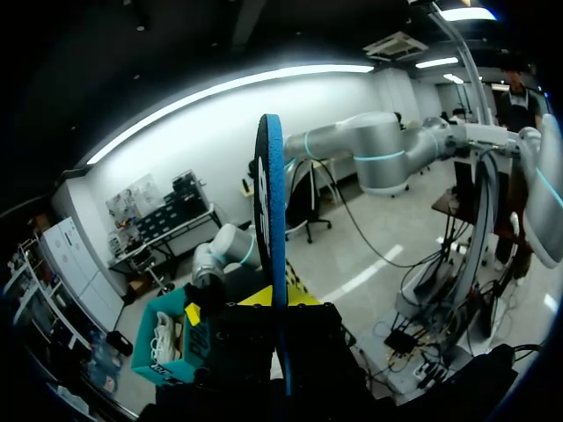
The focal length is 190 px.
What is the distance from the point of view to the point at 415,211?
80.78 inches

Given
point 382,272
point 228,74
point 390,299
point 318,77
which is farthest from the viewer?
point 318,77

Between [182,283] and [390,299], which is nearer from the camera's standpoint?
[390,299]

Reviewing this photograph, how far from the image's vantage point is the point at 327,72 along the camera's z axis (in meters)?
2.993

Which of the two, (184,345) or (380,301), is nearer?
(184,345)

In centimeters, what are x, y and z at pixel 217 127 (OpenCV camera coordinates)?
(-105.5, -146.1, 267.8)

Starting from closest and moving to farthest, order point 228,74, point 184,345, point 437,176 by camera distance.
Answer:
point 184,345 < point 228,74 < point 437,176

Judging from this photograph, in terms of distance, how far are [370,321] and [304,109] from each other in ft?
11.219

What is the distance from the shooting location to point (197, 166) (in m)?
2.730

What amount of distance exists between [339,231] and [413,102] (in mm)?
4236

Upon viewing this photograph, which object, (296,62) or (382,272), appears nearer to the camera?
(382,272)

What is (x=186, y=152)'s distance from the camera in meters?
2.614

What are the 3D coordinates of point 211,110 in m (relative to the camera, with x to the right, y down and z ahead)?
(-1.168, -1.754, 2.569)

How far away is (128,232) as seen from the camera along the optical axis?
2512 mm

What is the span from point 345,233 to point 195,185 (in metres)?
2.188

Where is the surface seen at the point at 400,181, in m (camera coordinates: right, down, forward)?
(0.252, -0.073, 0.331)

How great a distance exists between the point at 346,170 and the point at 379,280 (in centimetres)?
269.1

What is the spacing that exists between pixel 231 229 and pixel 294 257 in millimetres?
1751

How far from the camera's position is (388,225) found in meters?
2.061

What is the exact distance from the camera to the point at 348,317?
123.0 centimetres

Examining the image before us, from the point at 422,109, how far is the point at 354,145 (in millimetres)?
6022

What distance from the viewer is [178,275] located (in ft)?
8.704

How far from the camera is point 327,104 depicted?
3181mm
